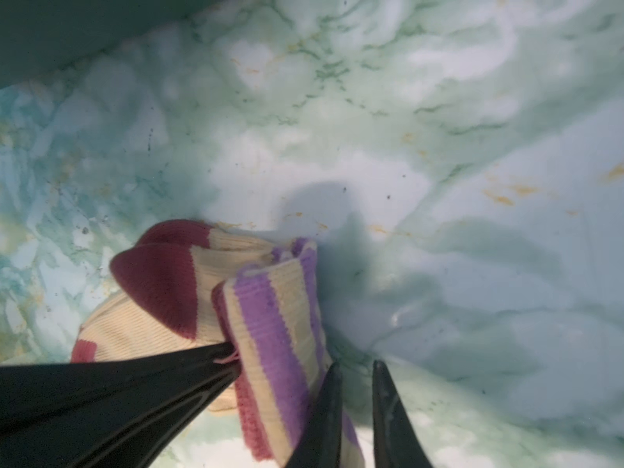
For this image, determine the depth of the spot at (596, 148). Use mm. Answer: About 58 millimeters from the camera.
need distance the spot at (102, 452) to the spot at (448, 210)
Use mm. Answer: I'd say 121 millimeters.
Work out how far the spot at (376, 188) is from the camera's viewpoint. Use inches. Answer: Depth: 3.7 inches.
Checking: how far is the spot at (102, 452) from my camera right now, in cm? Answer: Around 8.5 centimeters.
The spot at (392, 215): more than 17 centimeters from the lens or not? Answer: No
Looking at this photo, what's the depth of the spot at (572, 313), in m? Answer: 0.068 meters.
